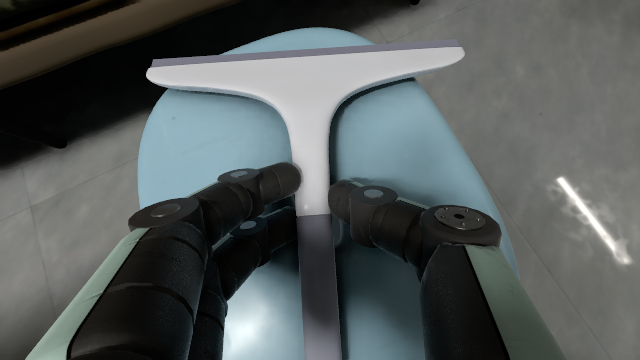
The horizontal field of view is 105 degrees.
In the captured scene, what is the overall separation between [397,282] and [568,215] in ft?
1.650

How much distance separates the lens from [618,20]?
555mm

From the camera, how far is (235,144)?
18.5 centimetres

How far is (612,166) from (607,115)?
111 mm

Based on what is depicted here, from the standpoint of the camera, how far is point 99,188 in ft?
1.571

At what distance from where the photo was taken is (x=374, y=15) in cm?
56.9

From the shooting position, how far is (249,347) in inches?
6.00

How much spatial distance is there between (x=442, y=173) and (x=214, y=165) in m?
0.167

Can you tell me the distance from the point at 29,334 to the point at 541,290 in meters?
0.882

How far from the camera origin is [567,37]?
1.793 feet

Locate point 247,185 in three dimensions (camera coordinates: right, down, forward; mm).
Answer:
(-35, 3, 119)

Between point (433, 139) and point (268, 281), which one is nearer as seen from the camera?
point (268, 281)

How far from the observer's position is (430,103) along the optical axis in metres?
0.193

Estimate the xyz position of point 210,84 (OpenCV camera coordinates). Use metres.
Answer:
(-0.081, -0.071, 0.181)

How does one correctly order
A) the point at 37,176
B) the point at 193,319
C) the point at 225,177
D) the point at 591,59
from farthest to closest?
the point at 591,59, the point at 37,176, the point at 225,177, the point at 193,319

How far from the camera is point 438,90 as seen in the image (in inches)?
20.45

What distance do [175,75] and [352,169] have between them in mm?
153

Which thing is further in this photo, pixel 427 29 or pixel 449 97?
pixel 427 29

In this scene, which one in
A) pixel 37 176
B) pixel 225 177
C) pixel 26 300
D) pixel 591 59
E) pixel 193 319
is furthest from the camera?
pixel 591 59

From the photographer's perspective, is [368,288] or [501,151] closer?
[368,288]

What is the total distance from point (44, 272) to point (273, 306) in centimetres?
55.4

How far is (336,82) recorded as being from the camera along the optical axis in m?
0.177

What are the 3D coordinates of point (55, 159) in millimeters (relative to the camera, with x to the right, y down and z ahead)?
(-534, -41, 495)
